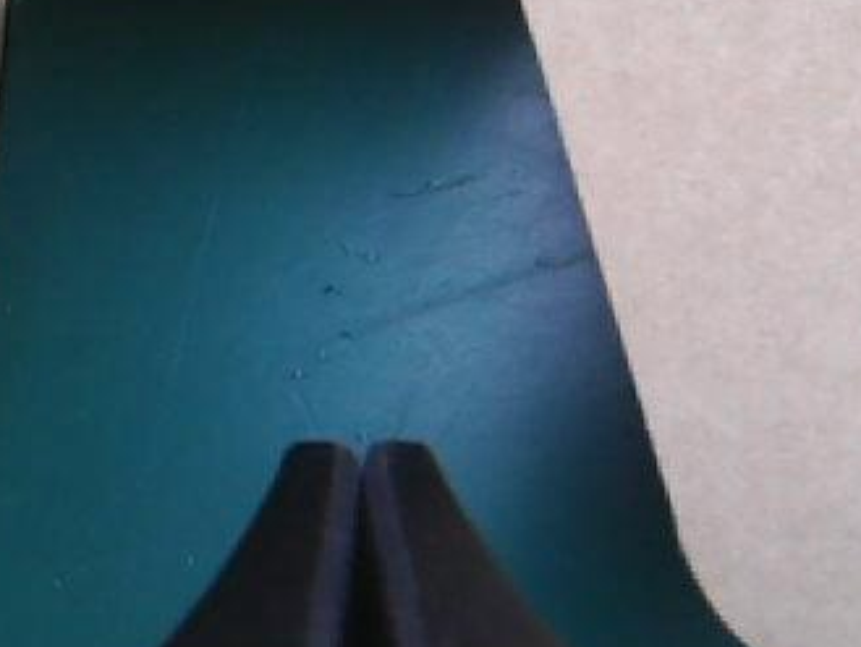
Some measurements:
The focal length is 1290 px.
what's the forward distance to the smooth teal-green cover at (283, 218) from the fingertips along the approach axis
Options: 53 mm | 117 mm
117 mm

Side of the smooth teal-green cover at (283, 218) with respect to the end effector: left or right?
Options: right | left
left

